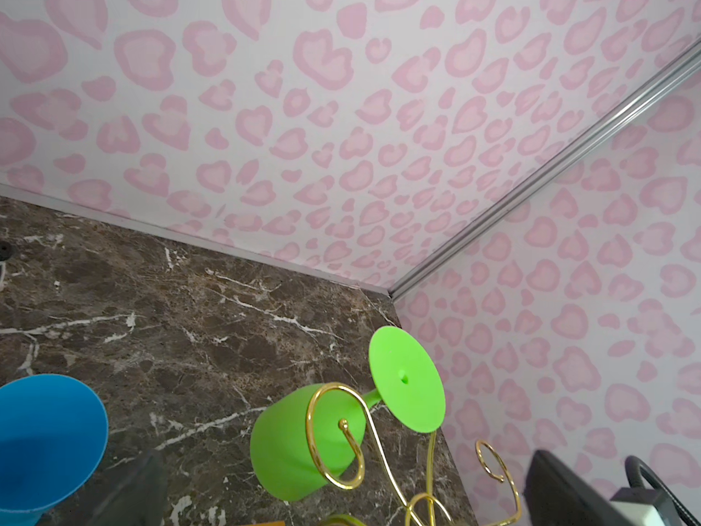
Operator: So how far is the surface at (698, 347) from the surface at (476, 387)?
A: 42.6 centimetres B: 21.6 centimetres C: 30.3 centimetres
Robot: A: 42.6 centimetres
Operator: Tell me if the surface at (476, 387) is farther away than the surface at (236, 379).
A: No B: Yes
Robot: B: Yes
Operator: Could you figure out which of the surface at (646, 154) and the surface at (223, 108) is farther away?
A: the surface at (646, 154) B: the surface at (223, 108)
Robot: A: the surface at (646, 154)
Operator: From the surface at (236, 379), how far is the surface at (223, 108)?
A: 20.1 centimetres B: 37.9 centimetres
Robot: B: 37.9 centimetres
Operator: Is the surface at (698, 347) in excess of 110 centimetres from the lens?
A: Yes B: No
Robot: B: No
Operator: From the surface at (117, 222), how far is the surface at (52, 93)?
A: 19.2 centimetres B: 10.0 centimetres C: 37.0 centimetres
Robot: A: 19.2 centimetres
